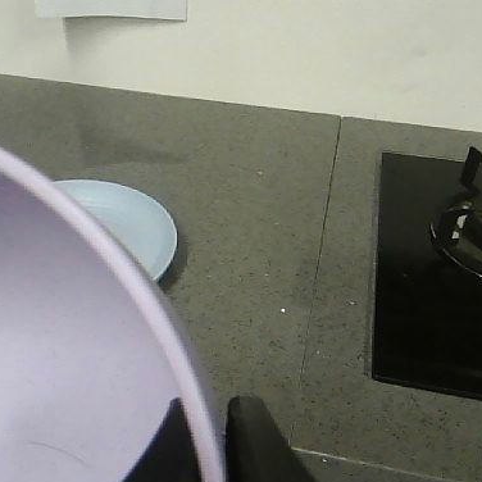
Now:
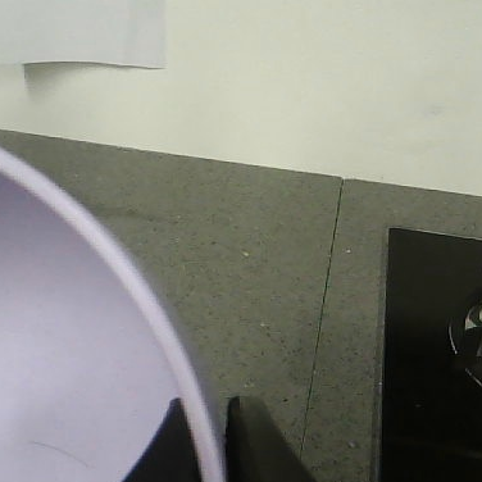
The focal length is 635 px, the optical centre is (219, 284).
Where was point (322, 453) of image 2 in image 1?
[329, 310]
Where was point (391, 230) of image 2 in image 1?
[383, 154]
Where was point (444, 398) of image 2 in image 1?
[426, 272]
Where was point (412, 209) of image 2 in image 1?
[401, 139]
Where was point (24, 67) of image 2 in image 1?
[64, 20]
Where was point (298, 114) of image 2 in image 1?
[302, 59]
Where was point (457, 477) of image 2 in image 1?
[436, 323]
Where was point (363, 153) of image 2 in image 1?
[359, 92]
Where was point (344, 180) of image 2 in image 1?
[342, 117]
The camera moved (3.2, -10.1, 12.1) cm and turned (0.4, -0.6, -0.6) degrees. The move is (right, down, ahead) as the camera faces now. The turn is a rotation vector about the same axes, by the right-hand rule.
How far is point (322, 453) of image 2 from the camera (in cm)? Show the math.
Same point in image 1: (329, 310)
Lens distortion: small
Without the rotation = (329, 310) rotated by (-0.4, 0.6, 0.6) degrees = (336, 316)
Disparity in y = 316 − 453 = -137 px
Pixels from centre = 316 − 284 = 32 px
Depth = (focal length × move down − pixels from centre × move ahead) / disparity = (635 × (-10.1) − 32 × 12.1) / (-137) = (-6413.5 − 387.2) / (-137) = -6800.7 / (-137) = 49.6 cm
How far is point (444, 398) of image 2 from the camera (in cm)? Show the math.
Same point in image 1: (426, 272)
Lens distortion: small
Without the rotation = (426, 272) rotated by (-0.4, 0.6, 0.6) degrees = (433, 279)
Disparity in y = 279 − 398 = -119 px
Pixels from centre = 279 − 284 = -5 px
Depth = (focal length × move down − pixels from centre × move ahead) / disparity = (635 × (-10.1) − (-5) × 12.1) / (-119) = (-6413.5 − (-60.5)) / (-119) = -6353 / (-119) = 53.4 cm
